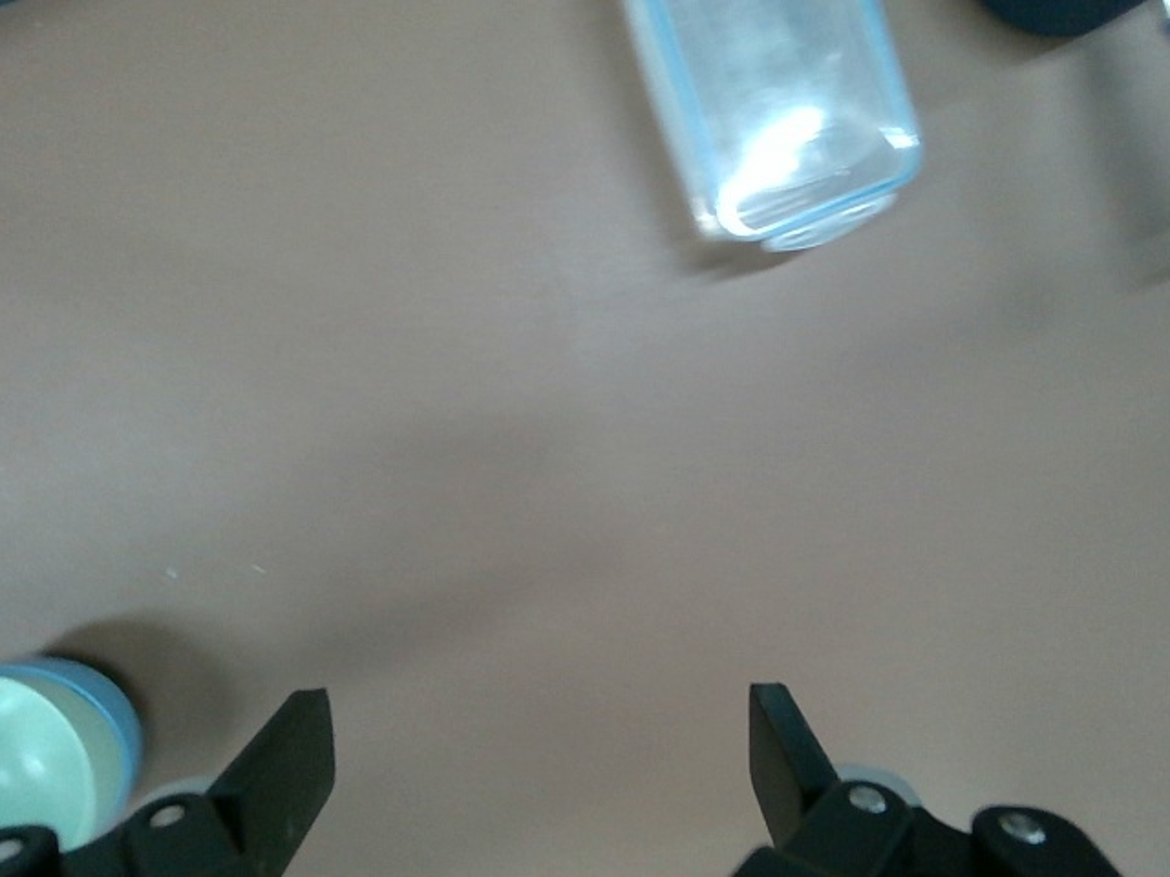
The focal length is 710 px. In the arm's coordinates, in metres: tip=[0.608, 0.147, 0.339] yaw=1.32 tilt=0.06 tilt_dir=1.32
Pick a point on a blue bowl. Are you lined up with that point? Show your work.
Blue bowl: pixel (121, 733)
Where the gripper would land: (542, 469)
Gap right in the image ≈ -0.277 m
Gap up in the image ≈ -0.161 m
Image right, in the arm's axes = (cos(yaw), sin(yaw)) = (cos(1.32), sin(1.32)) = (0.248, 0.969)
Image up, in the arm's axes = (-sin(yaw), cos(yaw)) = (-0.969, 0.248)
Move = gap right × image right + gap up × image up = -0.277 × (0.248, 0.969) + (-0.161) × (-0.969, 0.248) = (0.087, -0.308) m
Target = tip + move = (0.608, 0.147) + (0.087, -0.308) = (0.695, -0.161) m
Length of the move = √(0.087² + (-0.308)²) = 0.320 m
Lined up (within 0.02 m)? 0.320 ≥ 0.02, so no
